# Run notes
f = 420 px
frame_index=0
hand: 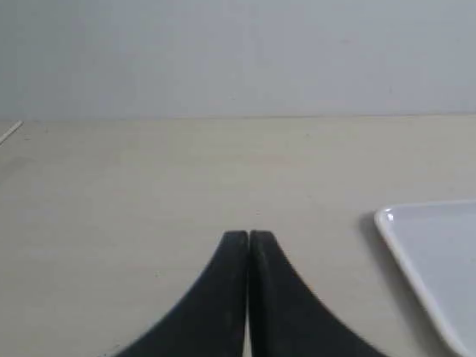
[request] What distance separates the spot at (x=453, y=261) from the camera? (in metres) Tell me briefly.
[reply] Approximately 0.393 m.
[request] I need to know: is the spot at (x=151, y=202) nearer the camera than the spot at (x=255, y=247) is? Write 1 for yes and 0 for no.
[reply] 0
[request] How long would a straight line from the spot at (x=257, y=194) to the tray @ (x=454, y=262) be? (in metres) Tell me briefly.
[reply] I get 0.211 m.
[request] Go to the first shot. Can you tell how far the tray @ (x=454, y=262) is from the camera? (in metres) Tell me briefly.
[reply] Its depth is about 0.392 m.
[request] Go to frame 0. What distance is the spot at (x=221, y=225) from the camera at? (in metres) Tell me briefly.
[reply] About 0.446 m from the camera.
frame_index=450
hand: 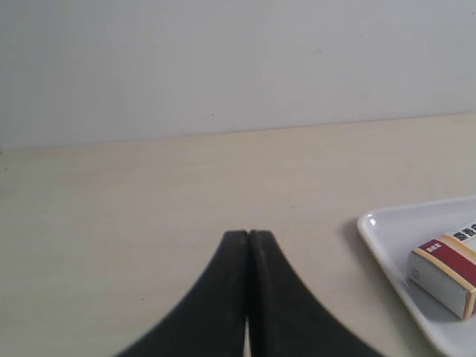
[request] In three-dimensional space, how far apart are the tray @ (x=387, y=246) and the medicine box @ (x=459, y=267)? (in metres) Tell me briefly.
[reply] Around 0.085 m, point to point.
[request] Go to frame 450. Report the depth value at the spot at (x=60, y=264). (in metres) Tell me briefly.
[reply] 0.439 m or so.
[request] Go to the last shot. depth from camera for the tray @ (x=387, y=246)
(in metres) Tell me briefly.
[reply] Roughly 0.423 m.
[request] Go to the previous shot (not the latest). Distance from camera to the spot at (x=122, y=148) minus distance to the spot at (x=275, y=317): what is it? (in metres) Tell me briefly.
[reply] The spot at (x=122, y=148) is farther by 0.523 m.
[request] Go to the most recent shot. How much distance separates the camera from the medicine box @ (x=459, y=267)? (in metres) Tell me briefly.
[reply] Roughly 0.343 m from the viewpoint.
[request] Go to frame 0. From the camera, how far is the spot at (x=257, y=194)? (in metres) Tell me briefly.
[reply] 0.492 m.
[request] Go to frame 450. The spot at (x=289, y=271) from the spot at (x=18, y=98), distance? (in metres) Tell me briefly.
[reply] Estimated: 0.633 m.
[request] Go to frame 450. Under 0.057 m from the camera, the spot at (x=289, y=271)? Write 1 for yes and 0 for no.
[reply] 0
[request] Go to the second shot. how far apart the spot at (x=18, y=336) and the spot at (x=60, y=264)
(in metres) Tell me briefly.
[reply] 0.086 m or so.
